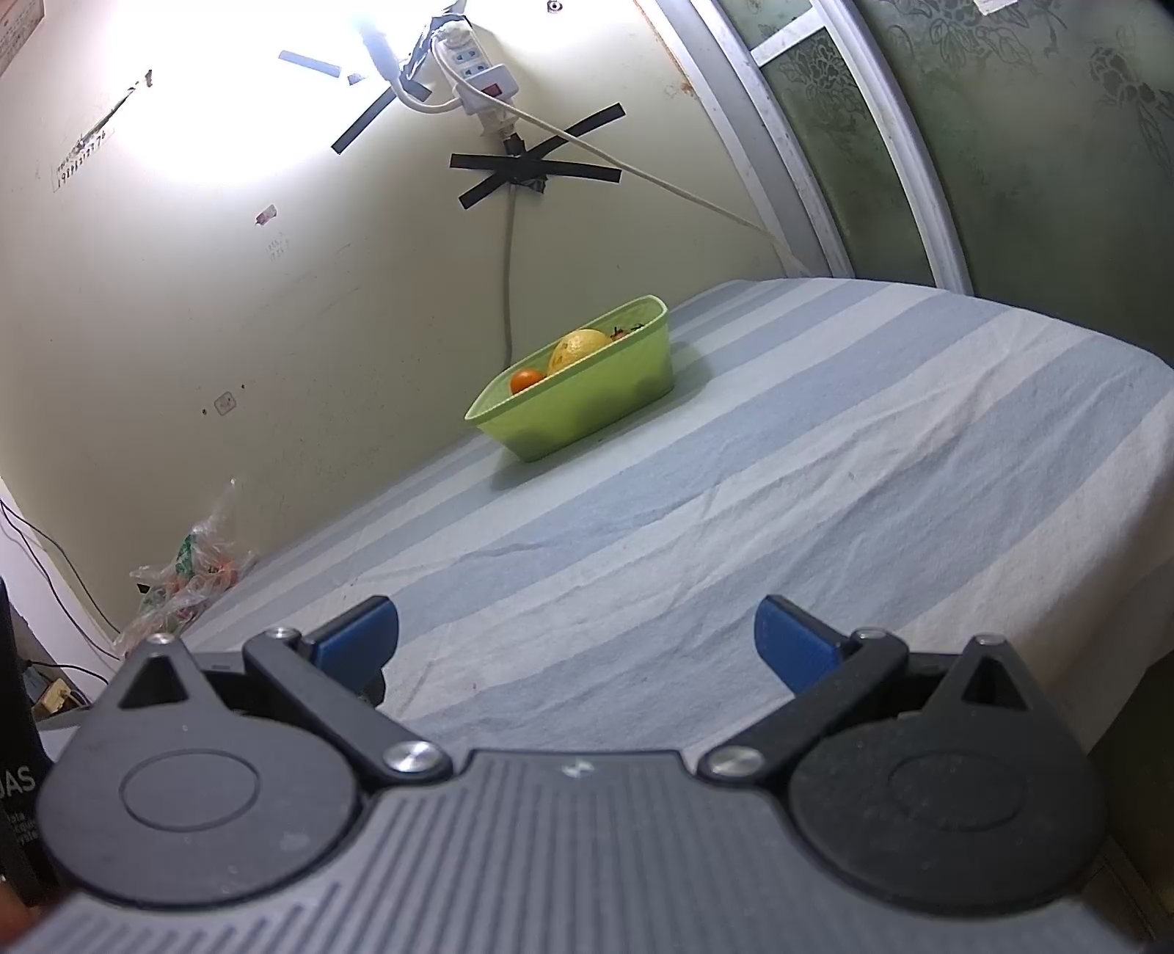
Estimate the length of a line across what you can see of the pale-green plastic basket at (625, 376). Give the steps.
Actual size: about 14.6 cm
Edges: (486, 432), (668, 336)
Size in the image = sqrt((668 - 486)^2 + (432 - 336)^2) = 206 px
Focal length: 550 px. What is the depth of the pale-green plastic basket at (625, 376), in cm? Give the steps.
Distance = focal length * actual size / size in the image = 550 * 14.6 / 206 = 39.0 cm
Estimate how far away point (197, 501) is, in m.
0.661
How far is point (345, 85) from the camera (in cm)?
50.7
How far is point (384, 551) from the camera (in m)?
0.414
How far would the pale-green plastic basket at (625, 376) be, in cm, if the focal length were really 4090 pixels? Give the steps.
Distance = focal length * actual size / size in the image = 4090 * 14.6 / 206 = 289.9 cm
